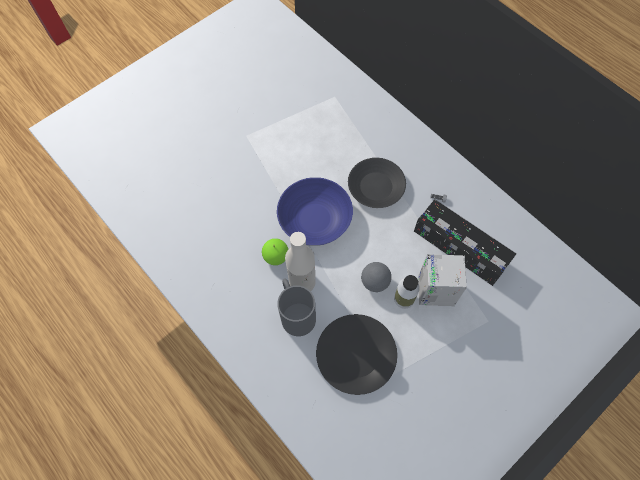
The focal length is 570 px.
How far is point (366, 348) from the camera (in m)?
1.216
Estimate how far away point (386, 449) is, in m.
1.136
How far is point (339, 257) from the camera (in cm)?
130.8
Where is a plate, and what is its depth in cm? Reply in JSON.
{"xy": [356, 354], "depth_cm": 121.1}
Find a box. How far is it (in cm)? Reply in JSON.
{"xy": [442, 280], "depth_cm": 114.9}
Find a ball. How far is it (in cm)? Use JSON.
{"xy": [376, 277], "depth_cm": 121.9}
